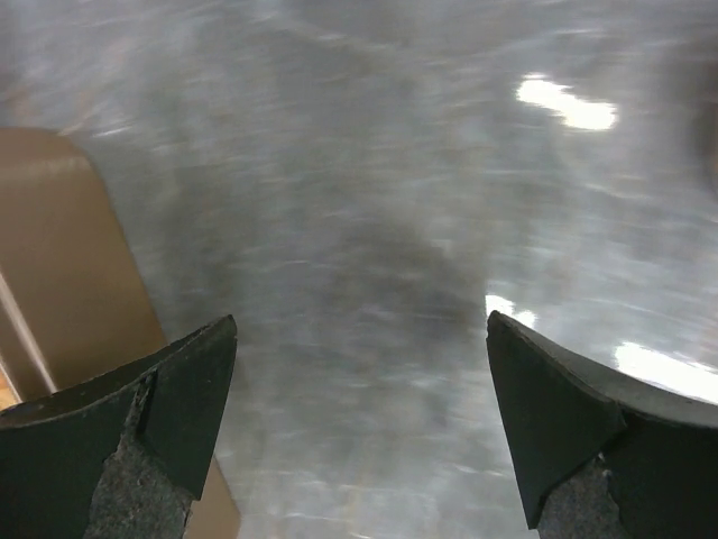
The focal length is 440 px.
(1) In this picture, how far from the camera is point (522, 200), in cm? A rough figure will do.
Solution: 15 cm
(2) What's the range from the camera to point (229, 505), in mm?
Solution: 178 mm
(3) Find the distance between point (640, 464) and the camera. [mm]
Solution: 67 mm
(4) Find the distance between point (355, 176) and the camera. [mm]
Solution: 143 mm
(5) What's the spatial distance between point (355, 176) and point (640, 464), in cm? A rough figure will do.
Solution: 11 cm
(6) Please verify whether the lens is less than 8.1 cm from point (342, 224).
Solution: No
